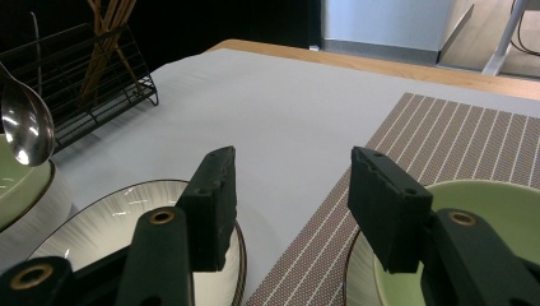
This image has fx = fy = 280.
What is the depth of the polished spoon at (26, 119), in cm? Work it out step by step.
Physical span ≈ 5.0 cm
Opposite edges: (20, 82), (35, 166)
Apparent span = √((35 − 20)² + (166 − 82)²) = 85 px
Depth = focal length × physical span / apparent span = 280 × 5.0 / 85 = 16.5 cm
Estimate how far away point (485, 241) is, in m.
0.058
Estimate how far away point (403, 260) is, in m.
0.072
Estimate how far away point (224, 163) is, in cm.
8.7
